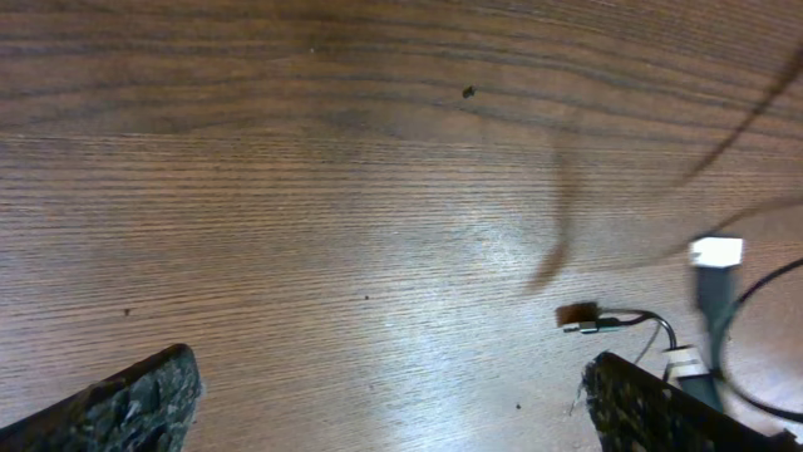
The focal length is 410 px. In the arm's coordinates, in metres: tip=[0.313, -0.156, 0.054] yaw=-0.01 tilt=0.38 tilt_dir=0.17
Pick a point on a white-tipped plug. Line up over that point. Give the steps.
White-tipped plug: at (715, 255)
Spot straight below the gripper: (333, 252)
Offset right in the image ≈ 0.239 m
Offset up in the image ≈ -0.044 m
Image right, in the arm's axes = (cos(yaw), sin(yaw)) = (cos(-0.01), sin(-0.01)) = (1.000, -0.010)
Image up, in the arm's axes = (-sin(yaw), cos(yaw)) = (0.010, 1.000)
Move = offset right · image right + offset up · image up = 0.239 · (1.000, -0.010) + (-0.044) · (0.010, 1.000) = (0.239, -0.046) m
Target = tip + move = (0.313, -0.156) + (0.239, -0.046) = (0.552, -0.202) m
Length of the move = √(0.239² + (-0.046)²) = 0.243 m
Already lined up (within 0.02 m)? 0.243 ≥ 0.02, so no
